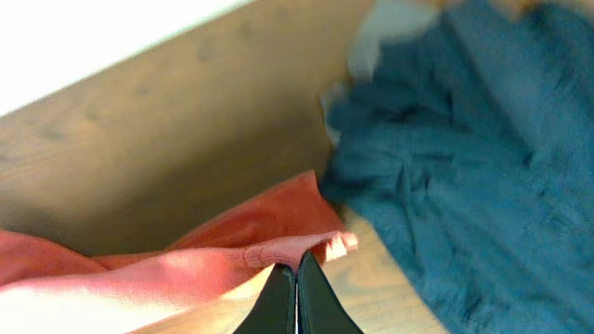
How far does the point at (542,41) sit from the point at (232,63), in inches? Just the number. 19.4
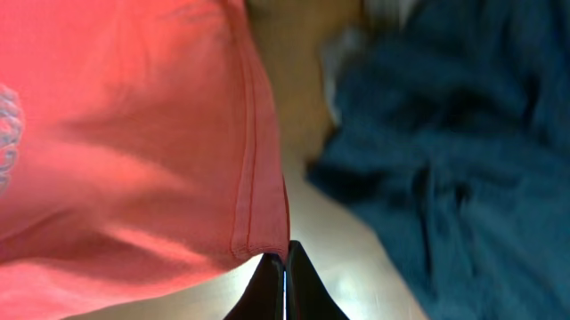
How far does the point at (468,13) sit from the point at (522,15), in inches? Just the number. 1.8
